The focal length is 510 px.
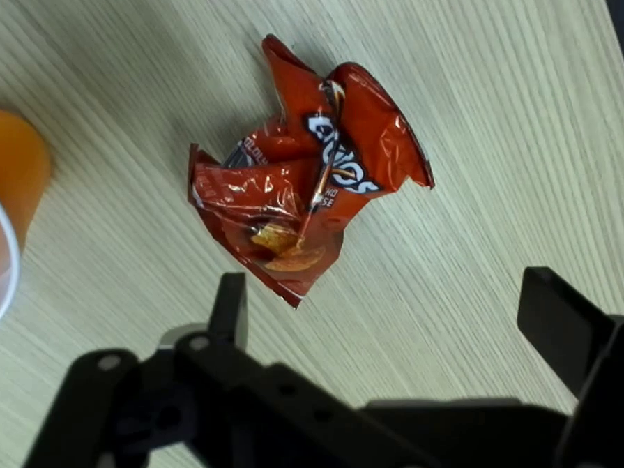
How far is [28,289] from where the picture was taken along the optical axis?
31.9 centimetres

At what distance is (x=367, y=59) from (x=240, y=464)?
25.6 cm

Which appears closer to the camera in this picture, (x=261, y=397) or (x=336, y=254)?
(x=261, y=397)

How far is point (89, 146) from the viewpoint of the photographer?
291 millimetres

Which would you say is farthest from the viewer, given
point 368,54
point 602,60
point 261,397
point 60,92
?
point 602,60

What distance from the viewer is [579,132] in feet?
1.151

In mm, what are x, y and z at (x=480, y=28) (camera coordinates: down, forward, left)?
(-121, 308, -99)

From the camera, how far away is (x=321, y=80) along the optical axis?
0.237 m

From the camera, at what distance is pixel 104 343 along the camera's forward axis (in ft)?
1.130

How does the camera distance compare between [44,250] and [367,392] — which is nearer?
[44,250]

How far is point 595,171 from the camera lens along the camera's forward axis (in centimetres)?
36.6

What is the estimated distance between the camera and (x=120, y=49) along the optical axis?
0.273 m

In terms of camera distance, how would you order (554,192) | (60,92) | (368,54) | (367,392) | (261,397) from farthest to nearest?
(367,392) → (554,192) → (368,54) → (60,92) → (261,397)

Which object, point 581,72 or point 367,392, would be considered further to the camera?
point 367,392

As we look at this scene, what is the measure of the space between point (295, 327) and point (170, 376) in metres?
0.263

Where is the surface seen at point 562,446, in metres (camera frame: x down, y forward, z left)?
(0.032, 0.078, -0.037)

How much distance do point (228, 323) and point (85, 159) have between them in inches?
8.35

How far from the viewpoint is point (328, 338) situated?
1.250 ft

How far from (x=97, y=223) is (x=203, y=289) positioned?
81mm

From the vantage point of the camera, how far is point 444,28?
304 mm

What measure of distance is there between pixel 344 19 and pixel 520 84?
4.79 inches

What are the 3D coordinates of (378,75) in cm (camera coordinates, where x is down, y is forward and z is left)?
(-9.4, 30.8, -3.9)

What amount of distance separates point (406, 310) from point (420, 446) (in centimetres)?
30.3
